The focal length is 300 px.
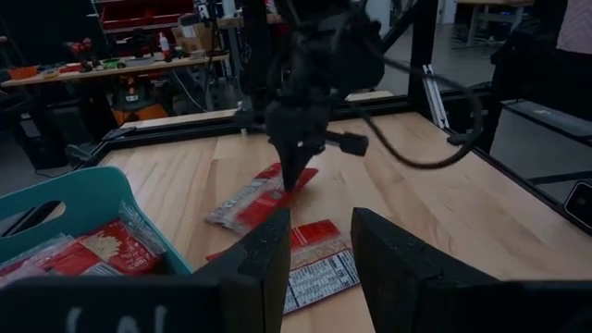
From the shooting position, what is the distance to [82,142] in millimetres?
2461

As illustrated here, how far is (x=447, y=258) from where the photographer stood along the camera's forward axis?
6.7 cm

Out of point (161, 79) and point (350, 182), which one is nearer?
point (350, 182)

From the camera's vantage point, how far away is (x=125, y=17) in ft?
11.094

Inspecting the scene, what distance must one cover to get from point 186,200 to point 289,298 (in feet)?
0.811

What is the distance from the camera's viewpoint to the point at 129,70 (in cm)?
242.4

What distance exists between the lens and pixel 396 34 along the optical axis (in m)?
0.627

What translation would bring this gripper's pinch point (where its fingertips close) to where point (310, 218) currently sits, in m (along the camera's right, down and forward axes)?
(0.006, 0.047, 0.290)

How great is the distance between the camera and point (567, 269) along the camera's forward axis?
29.8 centimetres

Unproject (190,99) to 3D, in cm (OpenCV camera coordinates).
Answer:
(-106.9, -69.1, 295.5)

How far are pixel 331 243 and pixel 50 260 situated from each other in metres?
0.274

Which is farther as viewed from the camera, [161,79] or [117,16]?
[117,16]

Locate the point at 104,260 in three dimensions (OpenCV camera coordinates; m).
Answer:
(-0.180, 0.084, 0.275)

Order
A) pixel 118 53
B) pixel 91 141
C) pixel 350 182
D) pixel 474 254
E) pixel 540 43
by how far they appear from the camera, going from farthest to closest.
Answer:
pixel 118 53 → pixel 91 141 → pixel 540 43 → pixel 350 182 → pixel 474 254

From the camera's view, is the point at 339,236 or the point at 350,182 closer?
the point at 339,236

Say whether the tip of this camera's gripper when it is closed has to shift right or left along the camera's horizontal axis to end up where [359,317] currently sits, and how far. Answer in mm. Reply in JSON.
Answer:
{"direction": "right", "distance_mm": 46}

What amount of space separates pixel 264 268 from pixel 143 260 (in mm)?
259

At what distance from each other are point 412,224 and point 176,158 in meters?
0.446

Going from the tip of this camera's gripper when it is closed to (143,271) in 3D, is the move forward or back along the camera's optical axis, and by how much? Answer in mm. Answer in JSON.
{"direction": "forward", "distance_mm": 160}

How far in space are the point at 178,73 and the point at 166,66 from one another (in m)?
0.525

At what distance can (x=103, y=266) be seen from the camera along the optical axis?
252 mm

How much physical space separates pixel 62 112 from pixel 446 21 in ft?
17.542

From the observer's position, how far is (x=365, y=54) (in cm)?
28.9

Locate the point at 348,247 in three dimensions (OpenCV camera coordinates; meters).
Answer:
(0.058, 0.091, 0.348)

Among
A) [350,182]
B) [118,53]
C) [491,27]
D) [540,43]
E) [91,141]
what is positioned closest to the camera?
[350,182]

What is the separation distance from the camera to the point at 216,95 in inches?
123.45

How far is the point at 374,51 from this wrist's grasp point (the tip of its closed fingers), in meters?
0.235
